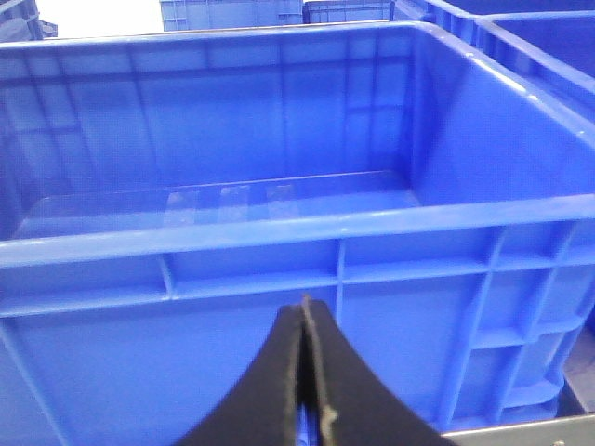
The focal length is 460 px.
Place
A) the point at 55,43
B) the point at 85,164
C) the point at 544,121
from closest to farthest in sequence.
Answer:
the point at 544,121 → the point at 55,43 → the point at 85,164

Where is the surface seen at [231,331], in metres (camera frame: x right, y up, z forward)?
(-0.029, -0.053, 0.205)

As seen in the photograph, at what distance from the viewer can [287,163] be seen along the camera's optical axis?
0.505 metres

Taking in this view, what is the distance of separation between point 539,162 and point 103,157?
0.399m

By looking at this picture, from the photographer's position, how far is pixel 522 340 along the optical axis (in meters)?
0.222

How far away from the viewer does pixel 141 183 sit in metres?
0.497

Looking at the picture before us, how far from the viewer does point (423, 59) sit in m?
0.427

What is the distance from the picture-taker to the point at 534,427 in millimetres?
258

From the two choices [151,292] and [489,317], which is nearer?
[151,292]

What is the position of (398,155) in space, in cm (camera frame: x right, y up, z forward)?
(11.4, 6.3, 50.7)

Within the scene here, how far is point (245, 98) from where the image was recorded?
45.7 cm

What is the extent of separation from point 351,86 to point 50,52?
0.281 meters

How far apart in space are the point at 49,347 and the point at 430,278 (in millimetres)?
166

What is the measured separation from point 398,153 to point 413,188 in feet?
0.153

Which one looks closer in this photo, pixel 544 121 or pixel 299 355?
pixel 299 355

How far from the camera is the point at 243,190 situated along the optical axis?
500mm

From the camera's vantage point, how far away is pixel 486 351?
229mm

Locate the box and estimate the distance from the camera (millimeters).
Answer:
(280,233), 171 millimeters
